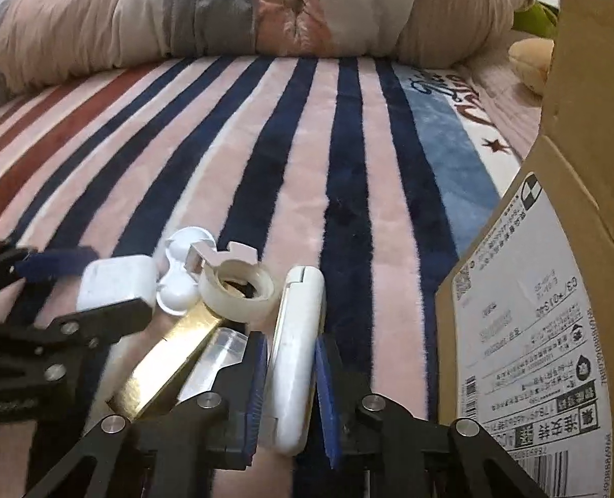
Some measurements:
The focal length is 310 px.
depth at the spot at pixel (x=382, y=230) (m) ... 0.208
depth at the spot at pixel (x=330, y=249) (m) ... 0.194
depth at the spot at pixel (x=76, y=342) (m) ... 0.099
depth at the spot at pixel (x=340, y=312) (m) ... 0.167
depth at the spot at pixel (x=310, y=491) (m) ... 0.105
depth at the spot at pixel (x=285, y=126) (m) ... 0.294
